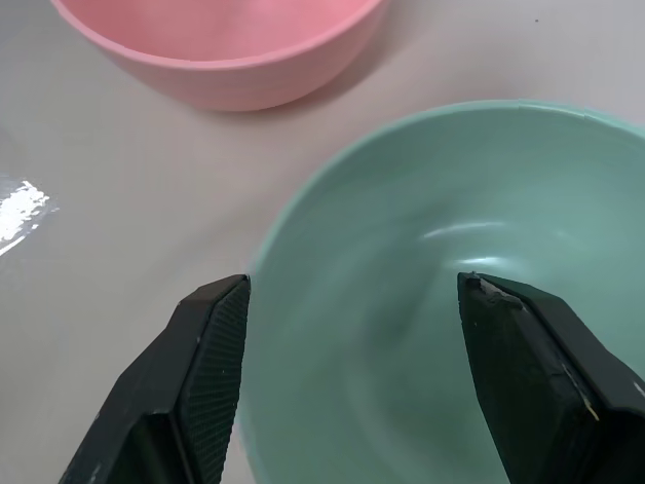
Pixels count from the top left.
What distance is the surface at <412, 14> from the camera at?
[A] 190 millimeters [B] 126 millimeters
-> [A]
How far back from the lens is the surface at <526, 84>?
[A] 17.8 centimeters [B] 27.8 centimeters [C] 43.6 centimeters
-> [A]
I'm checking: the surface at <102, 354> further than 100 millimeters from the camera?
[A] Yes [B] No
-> [A]
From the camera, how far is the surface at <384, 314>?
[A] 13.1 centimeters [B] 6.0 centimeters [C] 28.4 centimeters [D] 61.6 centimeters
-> [A]
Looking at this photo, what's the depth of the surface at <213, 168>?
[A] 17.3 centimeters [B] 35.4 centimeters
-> [A]
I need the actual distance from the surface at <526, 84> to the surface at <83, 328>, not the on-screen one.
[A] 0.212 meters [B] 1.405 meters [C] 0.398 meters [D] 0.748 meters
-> [A]
